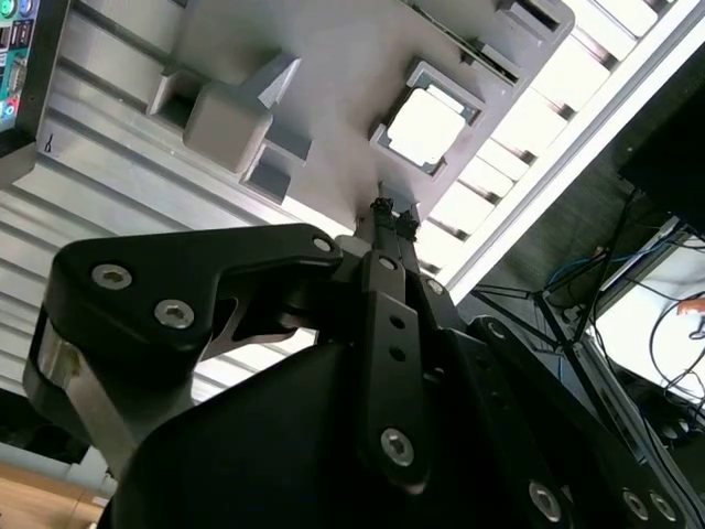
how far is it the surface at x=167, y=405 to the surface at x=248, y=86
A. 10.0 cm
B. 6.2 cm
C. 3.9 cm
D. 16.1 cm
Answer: D
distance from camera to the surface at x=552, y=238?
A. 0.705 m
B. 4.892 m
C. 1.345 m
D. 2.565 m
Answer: C
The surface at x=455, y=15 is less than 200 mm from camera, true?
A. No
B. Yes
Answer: A
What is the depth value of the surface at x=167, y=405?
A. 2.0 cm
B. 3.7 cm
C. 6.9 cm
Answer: C
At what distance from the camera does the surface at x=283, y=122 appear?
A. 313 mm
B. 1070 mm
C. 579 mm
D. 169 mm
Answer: A
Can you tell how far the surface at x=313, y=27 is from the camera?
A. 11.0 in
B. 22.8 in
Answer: A
